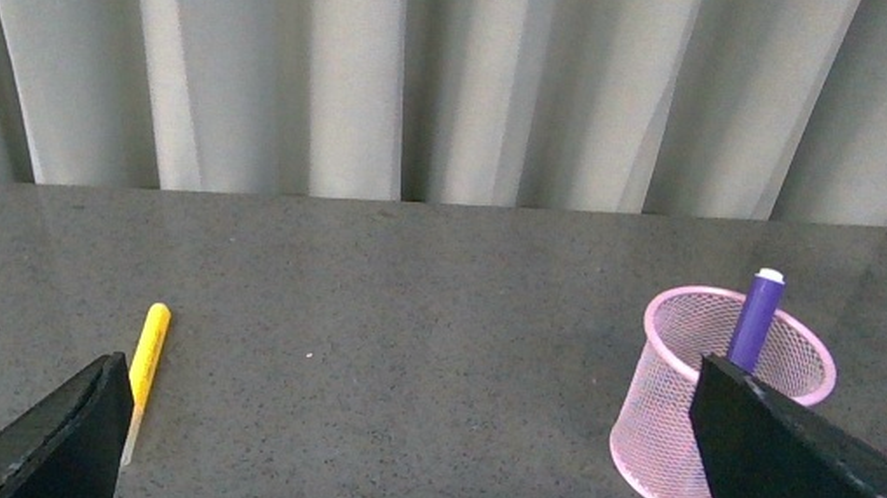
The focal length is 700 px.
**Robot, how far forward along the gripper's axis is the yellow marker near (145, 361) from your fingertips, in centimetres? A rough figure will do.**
27 cm ahead.

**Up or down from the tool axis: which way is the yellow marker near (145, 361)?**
You'd move down.

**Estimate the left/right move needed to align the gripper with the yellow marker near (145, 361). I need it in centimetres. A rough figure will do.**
Close to 13 cm left.

